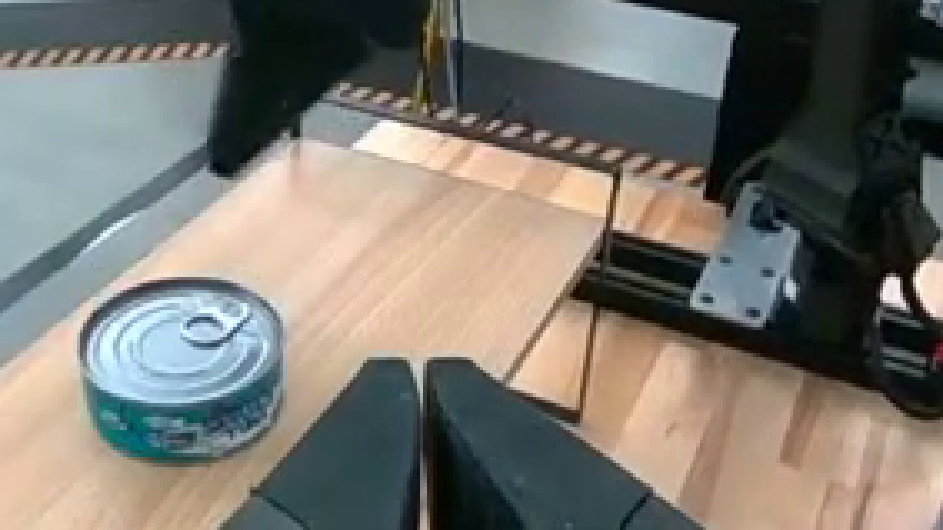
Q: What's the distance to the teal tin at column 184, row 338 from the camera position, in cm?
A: About 45.0 centimeters
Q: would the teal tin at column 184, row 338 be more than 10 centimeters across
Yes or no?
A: No
